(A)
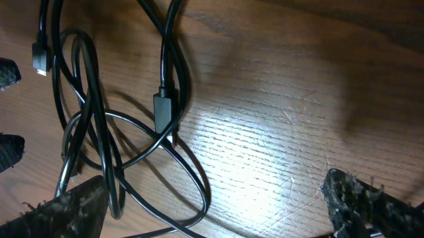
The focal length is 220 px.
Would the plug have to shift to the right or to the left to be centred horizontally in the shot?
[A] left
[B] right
[B] right
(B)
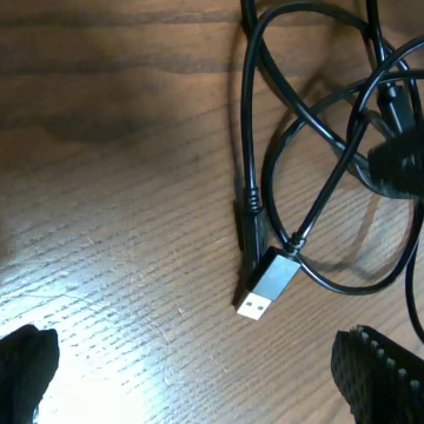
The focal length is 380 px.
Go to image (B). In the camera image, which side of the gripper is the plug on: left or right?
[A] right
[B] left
[A] right
